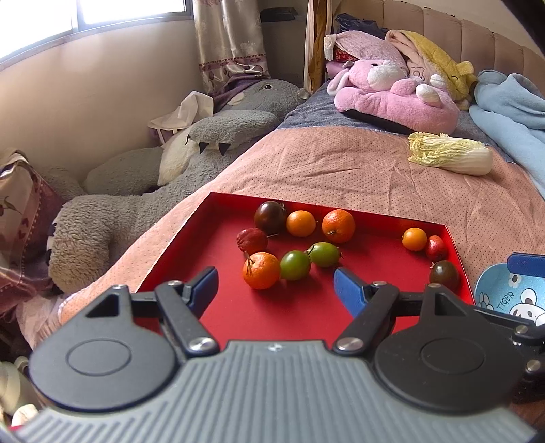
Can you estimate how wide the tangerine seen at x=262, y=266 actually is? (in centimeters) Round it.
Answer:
Approx. 4 cm.
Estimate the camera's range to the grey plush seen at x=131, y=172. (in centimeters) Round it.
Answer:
Approx. 86 cm.
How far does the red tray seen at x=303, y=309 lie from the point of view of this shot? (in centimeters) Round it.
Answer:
Approx. 24 cm.
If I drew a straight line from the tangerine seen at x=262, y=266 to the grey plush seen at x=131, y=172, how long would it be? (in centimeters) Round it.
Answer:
Approx. 85 cm.
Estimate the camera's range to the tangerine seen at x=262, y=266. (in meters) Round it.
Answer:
Approx. 0.24 m.
